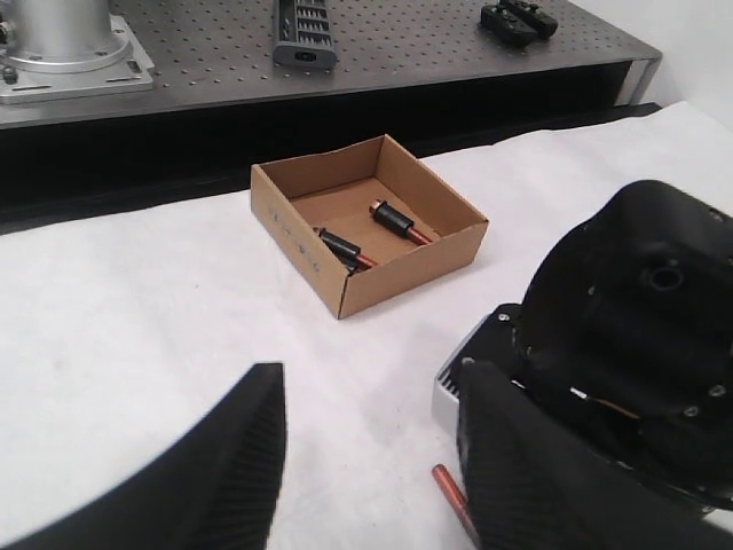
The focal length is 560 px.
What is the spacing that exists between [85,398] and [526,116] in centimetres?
64.3

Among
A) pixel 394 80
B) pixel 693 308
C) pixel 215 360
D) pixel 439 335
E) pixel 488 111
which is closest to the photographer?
pixel 693 308

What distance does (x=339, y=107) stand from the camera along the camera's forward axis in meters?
0.61

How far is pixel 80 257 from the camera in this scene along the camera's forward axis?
17.18 inches

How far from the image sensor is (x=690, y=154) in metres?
0.74

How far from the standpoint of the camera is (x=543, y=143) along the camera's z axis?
70.0 centimetres

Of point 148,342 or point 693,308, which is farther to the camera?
point 148,342

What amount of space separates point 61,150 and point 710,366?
1.620 feet

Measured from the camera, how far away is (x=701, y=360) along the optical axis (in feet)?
0.55

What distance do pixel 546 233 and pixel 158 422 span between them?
393 millimetres

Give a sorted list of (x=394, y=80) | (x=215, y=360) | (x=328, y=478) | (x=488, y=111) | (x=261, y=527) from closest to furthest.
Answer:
1. (x=261, y=527)
2. (x=328, y=478)
3. (x=215, y=360)
4. (x=394, y=80)
5. (x=488, y=111)

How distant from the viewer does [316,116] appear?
1.961 ft

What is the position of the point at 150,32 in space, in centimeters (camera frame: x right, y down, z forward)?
(-23.3, -23.4, 61.3)

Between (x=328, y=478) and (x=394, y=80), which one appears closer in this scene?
(x=328, y=478)

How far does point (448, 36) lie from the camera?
0.77 metres

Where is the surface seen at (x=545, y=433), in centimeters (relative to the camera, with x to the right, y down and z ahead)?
(2.7, 2.8, 8.7)

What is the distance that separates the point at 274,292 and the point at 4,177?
0.813 feet

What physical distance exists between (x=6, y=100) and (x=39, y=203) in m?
0.09

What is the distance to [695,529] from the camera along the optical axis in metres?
0.06

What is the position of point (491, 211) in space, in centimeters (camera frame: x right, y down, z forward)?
(12.7, -4.0, 57.6)

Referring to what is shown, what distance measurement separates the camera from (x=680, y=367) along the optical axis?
171mm

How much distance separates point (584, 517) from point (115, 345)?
1.235 ft

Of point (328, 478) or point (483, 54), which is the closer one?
point (328, 478)
